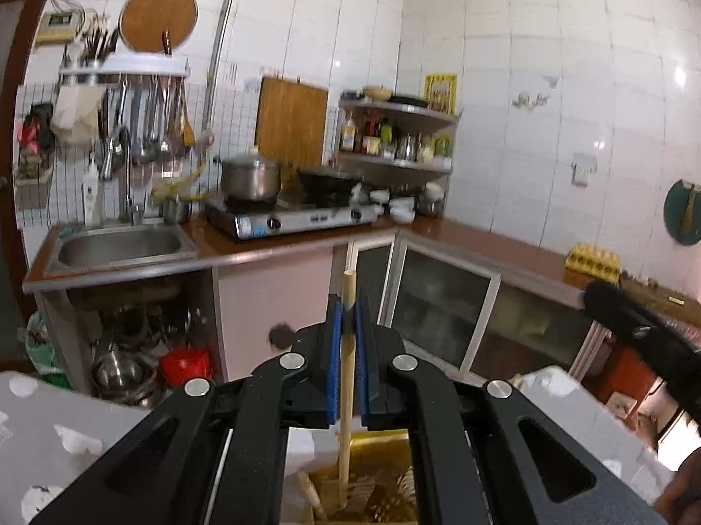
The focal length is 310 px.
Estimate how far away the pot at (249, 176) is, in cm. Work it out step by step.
Actual span ≈ 18.5 cm
Edge pixels: (244, 153), (255, 201)
Span in the image = √((255 − 244)² + (201 − 153)²) = 49 px
Depth = focal length × actual span ÷ span in the image = 310 × 18.5 ÷ 49 = 117.0 cm
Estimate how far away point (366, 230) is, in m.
1.346
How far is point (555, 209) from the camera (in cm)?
138.2
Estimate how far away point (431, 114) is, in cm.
163.9
